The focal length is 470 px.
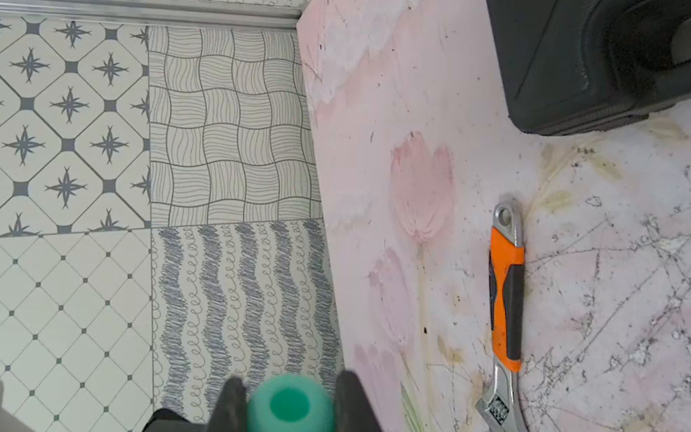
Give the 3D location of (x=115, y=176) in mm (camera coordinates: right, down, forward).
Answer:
(-334, -54, 643)

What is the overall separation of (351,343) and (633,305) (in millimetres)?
408

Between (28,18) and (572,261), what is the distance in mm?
749

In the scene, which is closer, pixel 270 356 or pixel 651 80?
pixel 651 80

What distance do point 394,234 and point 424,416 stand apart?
17.4 cm

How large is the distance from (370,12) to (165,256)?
41.7 centimetres

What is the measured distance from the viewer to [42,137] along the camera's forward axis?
0.61m

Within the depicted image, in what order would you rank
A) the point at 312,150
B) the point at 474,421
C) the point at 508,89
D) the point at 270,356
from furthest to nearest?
the point at 312,150, the point at 270,356, the point at 474,421, the point at 508,89

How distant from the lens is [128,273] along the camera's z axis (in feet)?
2.07

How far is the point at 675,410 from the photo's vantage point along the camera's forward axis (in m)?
0.32

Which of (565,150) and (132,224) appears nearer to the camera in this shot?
(565,150)

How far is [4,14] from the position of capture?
0.60 meters

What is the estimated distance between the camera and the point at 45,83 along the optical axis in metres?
0.62

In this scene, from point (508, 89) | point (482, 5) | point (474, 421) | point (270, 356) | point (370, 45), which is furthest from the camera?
point (270, 356)

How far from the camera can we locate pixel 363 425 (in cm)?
8.3

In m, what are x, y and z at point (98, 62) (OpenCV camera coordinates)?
(-0.382, -0.219, 0.658)

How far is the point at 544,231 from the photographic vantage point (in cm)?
37.9

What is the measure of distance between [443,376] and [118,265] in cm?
42.8

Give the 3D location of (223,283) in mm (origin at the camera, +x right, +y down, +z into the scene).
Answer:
(-181, 87, 691)

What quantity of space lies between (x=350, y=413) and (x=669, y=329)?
0.967ft

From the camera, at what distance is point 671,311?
311 millimetres

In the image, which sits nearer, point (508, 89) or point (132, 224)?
point (508, 89)

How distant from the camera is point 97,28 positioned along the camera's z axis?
666mm
